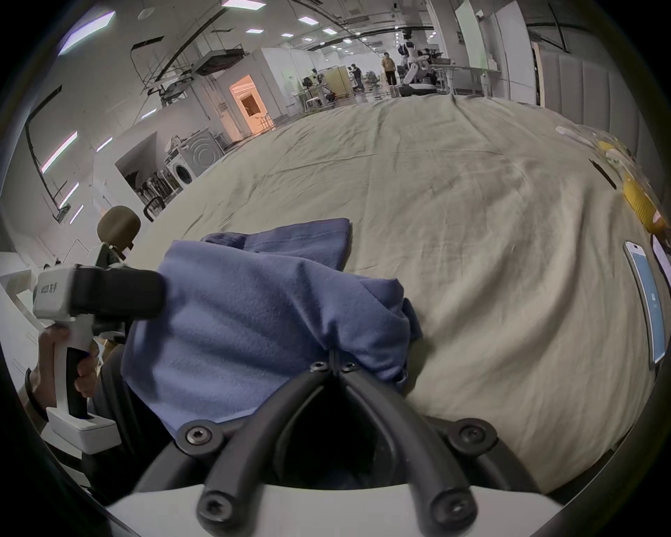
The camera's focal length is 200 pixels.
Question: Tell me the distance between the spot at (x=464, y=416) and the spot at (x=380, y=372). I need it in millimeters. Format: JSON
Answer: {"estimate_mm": 55}

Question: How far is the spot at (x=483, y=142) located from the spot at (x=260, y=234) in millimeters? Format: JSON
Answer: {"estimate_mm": 366}

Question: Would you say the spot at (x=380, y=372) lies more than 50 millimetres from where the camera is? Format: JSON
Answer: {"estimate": true}

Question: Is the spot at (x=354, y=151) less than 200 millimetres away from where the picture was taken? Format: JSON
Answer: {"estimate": false}

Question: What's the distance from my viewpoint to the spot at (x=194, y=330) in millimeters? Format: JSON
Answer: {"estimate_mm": 116}

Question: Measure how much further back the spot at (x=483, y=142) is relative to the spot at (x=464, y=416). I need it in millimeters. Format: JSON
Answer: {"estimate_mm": 149}

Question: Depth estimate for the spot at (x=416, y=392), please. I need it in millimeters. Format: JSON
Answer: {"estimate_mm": 89}

